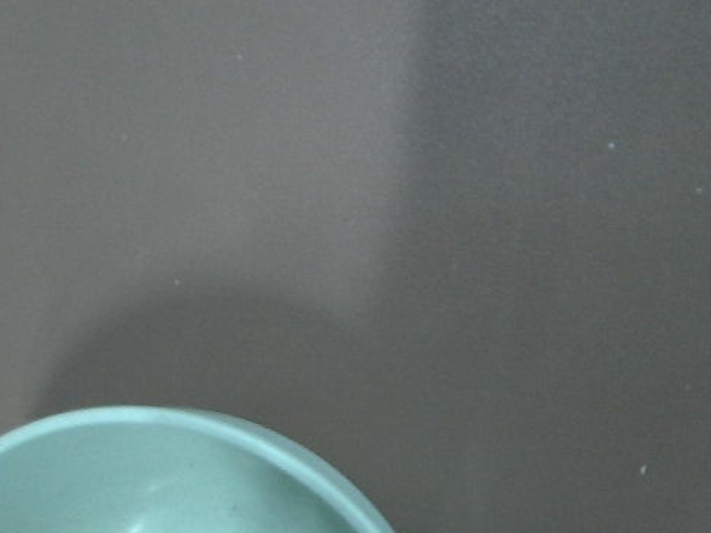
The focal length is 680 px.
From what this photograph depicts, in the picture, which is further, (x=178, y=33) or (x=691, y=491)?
(x=178, y=33)

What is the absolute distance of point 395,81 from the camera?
0.187m

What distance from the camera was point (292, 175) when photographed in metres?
0.192

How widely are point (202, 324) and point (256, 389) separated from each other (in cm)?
2.5

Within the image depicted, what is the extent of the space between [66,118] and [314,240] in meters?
0.084

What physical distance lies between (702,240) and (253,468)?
5.26 inches

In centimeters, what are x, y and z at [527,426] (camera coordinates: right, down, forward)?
(4.6, 4.3, 18.0)

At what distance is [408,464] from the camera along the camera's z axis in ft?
0.608

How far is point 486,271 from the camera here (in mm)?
183

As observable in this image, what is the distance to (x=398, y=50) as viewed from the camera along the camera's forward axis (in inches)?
7.36

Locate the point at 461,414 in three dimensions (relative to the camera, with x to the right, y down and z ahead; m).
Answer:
(0.029, 0.040, 0.183)

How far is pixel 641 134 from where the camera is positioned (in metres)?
0.177

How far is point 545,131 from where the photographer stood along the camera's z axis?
0.592ft

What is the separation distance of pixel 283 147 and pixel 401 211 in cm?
3.8

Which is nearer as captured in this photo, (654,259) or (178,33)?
(654,259)

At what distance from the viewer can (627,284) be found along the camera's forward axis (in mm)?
177

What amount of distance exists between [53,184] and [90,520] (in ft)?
0.322

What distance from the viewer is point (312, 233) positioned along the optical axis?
191mm

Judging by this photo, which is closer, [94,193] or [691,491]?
[691,491]

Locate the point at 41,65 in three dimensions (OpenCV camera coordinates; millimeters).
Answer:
(-94, -60, 205)

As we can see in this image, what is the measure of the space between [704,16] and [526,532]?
0.141 metres
